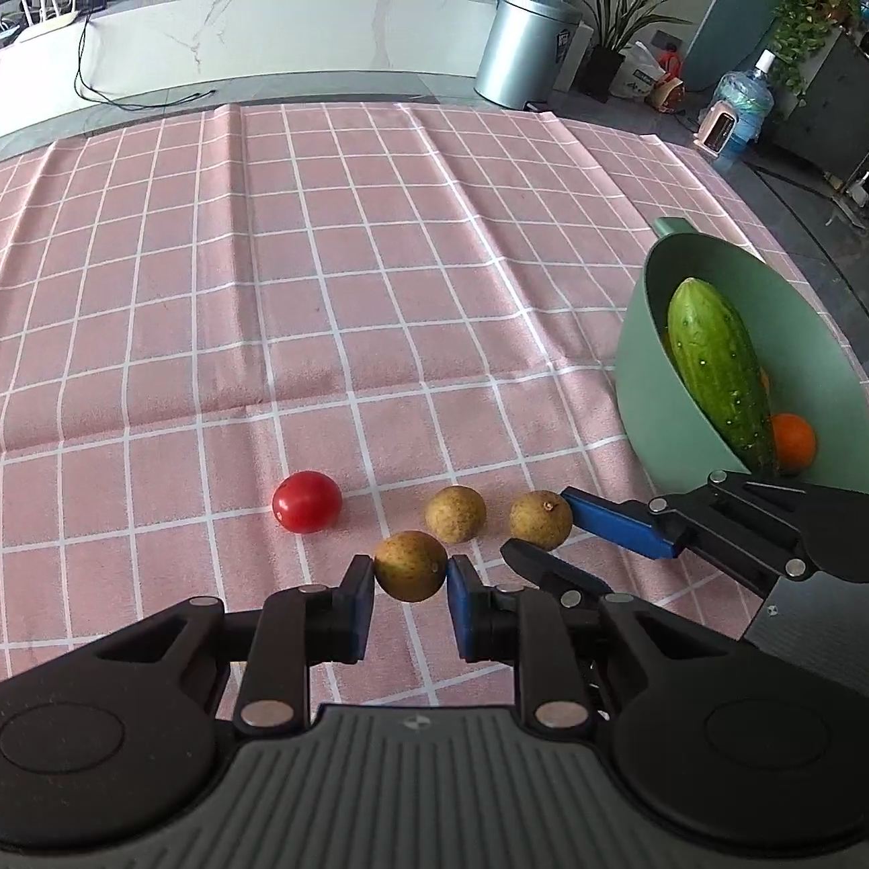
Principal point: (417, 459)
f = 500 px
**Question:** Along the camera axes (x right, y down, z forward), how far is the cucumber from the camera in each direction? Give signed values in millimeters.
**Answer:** (116, -32, 166)

